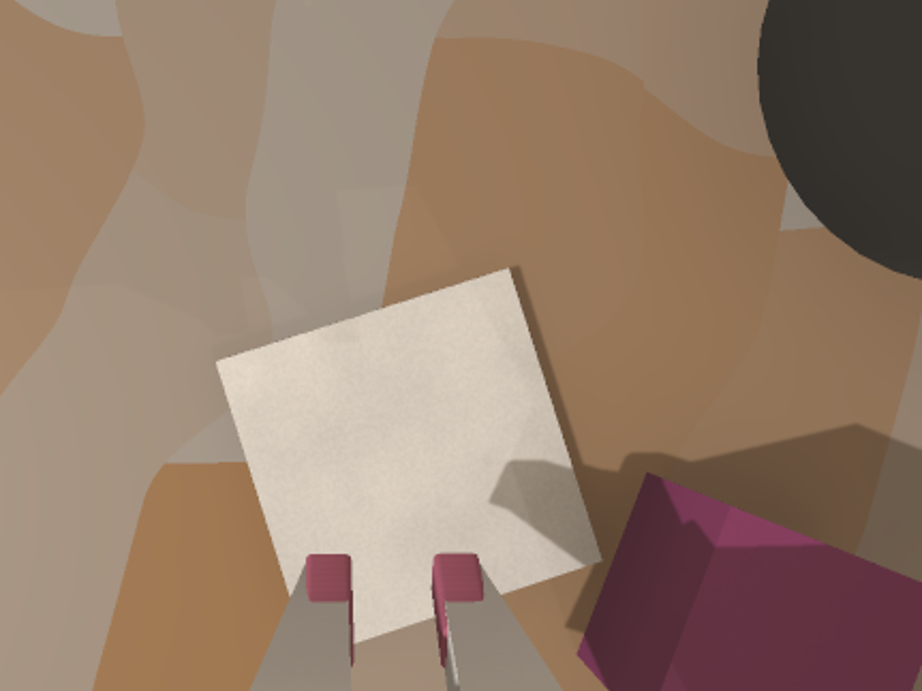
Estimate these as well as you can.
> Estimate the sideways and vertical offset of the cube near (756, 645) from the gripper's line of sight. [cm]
Shift it 5.9 cm right and 1.3 cm down.
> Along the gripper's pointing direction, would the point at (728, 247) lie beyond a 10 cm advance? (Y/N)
N
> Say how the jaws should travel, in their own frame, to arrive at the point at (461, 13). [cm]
Roughly 1.7 cm right, 6.9 cm up and 8.4 cm forward.
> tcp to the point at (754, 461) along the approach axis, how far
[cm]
The point at (754, 461) is 4.3 cm ahead.
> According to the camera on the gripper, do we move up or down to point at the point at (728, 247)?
Move the hand up.
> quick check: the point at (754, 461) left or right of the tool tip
Pretty sure it's right.
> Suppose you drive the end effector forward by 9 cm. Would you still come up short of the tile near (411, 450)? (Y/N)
N
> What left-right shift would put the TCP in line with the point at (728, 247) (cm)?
For the point at (728, 247): 7.0 cm right.
